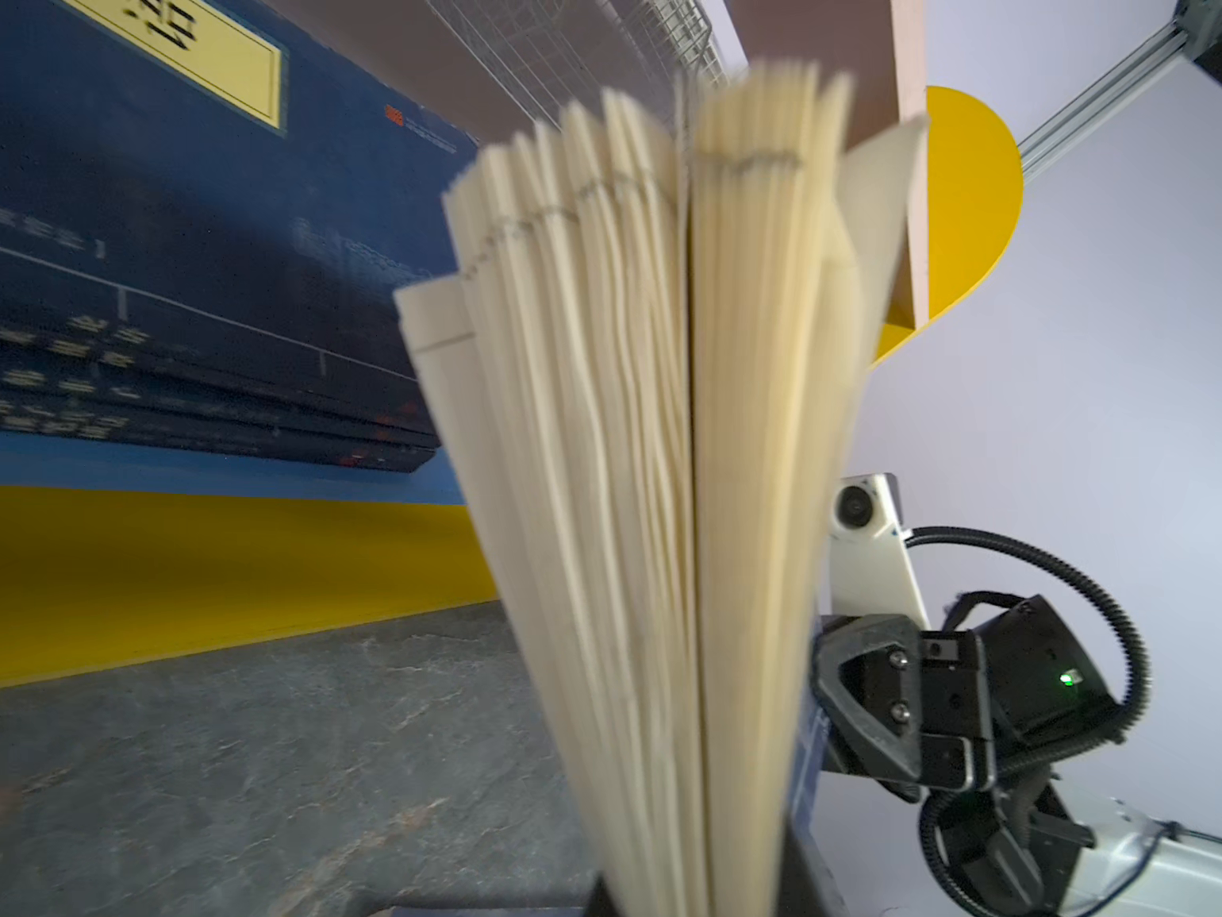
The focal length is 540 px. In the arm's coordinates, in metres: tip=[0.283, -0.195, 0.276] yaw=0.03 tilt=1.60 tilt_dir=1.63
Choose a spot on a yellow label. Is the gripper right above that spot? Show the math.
Yellow label: pixel (186, 34)
Going straight down, the gripper lands: below the picture
Gap right in the picture ≈ -0.193 m
Gap up in the picture ≈ 0.130 m
Picture right, in the arm's axes = (cos(yaw), sin(yaw)) = (cos(0.03), sin(0.03)) = (1.000, 0.030)
Picture up, in the arm's axes = (-sin(yaw), cos(yaw)) = (-0.030, 1.000)
Move = gap right × picture right + gap up × picture up = -0.193 × (1.000, 0.030) + 0.130 × (-0.030, 1.000) = (-0.197, 0.124) m
New position = tip + move = (0.283, -0.195) + (-0.197, 0.124) = (0.086, -0.071) m
Distance to move = √((-0.197)² + 0.124²) = 0.233 m
Lined up (within 0.02 m)? 0.233 ≥ 0.02, so no
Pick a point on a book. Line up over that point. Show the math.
Book: pixel (642, 342)
Going straight down, the gripper lands: below the picture
Gap right in the picture ≈ -0.059 m
Gap up in the picture ≈ -0.007 m (measured parallel to the ground, though from here the point appears above the landing spot)
Picture right, in the arm's axes = (cos(yaw), sin(yaw)) = (cos(0.03), sin(0.03)) = (1.000, 0.030)
Picture up, in the arm's axes = (-sin(yaw), cos(yaw)) = (-0.030, 1.000)
Move = gap right × picture right + gap up × picture up = -0.059 × (1.000, 0.030) + (-0.007) × (-0.030, 1.000) = (-0.059, -0.009) m
New position = tip + move = (0.283, -0.195) + (-0.059, -0.009) = (0.224, -0.204) m
Distance to move = √((-0.059)² + (-0.009)²) = 0.060 m
Already lined up (within 0.02 m)? 0.060 ≥ 0.02, so no
